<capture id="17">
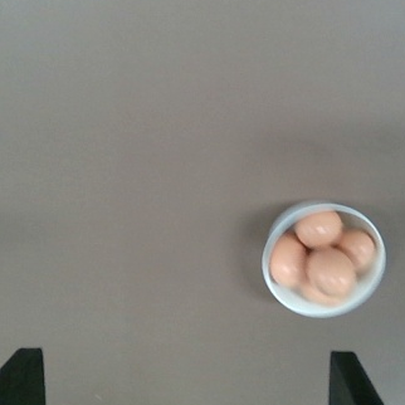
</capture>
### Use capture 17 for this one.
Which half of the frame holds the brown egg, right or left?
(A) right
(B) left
(A) right

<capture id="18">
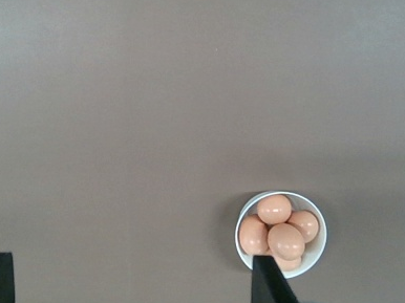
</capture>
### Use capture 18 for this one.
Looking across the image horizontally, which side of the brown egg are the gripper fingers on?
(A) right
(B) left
(B) left

